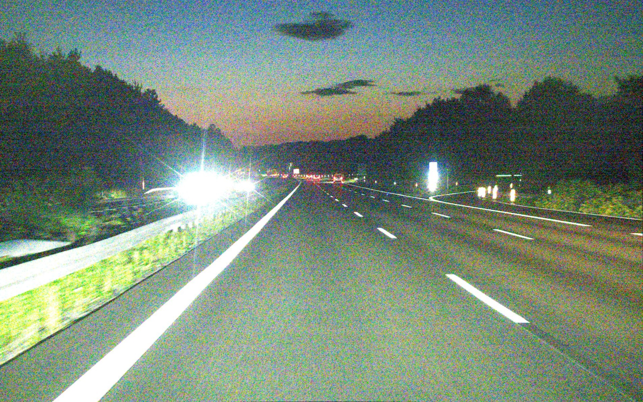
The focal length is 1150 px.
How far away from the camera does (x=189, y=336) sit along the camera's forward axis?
11418 millimetres

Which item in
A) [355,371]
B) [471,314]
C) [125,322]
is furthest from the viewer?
[471,314]

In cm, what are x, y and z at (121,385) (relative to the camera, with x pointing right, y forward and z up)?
(-150, 870, -142)

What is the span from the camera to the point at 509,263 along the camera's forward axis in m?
22.2

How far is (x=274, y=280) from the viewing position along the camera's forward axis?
58.9 ft

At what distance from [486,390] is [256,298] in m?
6.91

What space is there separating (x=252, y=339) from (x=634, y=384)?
3.85 meters

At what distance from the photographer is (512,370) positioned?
949cm

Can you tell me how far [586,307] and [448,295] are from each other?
6.95 ft

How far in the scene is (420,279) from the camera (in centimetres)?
1821

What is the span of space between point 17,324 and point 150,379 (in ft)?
9.25

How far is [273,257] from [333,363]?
1353cm

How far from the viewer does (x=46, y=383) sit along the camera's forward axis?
8804mm

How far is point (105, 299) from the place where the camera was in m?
15.3

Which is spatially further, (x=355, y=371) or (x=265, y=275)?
(x=265, y=275)

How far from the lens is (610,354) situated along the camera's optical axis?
34.1 ft

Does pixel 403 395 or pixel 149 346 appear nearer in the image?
pixel 403 395

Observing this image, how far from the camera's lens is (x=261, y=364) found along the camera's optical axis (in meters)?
9.68

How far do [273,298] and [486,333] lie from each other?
4.08 meters

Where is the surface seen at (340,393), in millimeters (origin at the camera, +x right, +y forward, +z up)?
(157, 8385, -1427)

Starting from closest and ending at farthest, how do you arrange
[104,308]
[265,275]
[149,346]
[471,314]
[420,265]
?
[149,346] → [471,314] → [104,308] → [265,275] → [420,265]

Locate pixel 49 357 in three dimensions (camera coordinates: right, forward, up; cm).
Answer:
(-233, 991, -138)

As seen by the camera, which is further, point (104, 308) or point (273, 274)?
point (273, 274)
